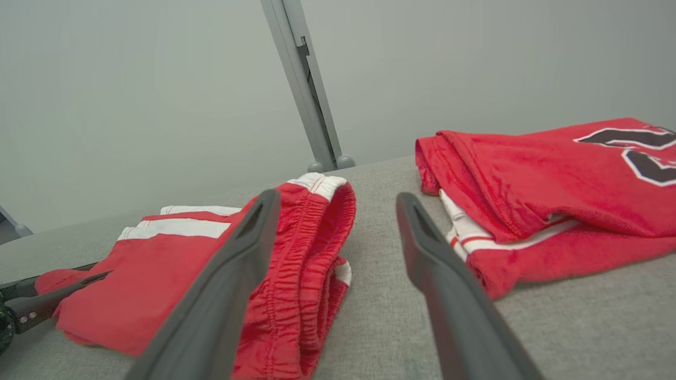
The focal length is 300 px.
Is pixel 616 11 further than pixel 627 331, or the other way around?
pixel 616 11

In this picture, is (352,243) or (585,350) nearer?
(585,350)

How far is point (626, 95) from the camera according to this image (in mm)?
558

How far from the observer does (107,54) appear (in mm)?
601

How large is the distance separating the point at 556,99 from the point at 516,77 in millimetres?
99

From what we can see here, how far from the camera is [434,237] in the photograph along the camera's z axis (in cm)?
8.4

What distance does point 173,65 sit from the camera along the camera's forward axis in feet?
1.974

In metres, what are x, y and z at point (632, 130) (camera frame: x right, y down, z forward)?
(0.262, -0.053, 0.253)

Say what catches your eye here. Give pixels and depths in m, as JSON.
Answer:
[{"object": "grey post", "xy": [300, 59], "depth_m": 0.586}, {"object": "garment", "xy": [306, 242], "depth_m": 0.180}]

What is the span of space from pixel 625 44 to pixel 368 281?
0.672 meters

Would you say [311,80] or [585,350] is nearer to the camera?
[585,350]

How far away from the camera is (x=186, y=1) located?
1.756 ft

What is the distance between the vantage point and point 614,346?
0.142m

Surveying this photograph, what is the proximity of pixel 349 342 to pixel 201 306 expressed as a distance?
13.4cm

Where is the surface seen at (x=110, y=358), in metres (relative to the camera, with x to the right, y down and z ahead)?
(-0.164, 0.122, 0.212)

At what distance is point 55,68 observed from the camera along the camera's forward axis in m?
0.625

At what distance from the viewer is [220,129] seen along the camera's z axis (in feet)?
2.206

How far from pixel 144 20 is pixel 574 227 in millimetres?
732
